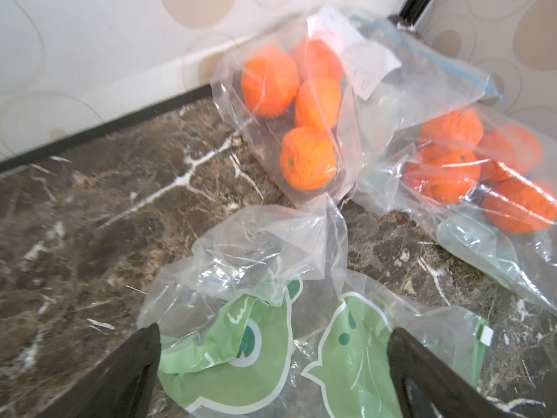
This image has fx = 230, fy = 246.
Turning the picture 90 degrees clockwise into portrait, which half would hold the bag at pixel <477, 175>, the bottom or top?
bottom
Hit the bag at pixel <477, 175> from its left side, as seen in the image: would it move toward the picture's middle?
no
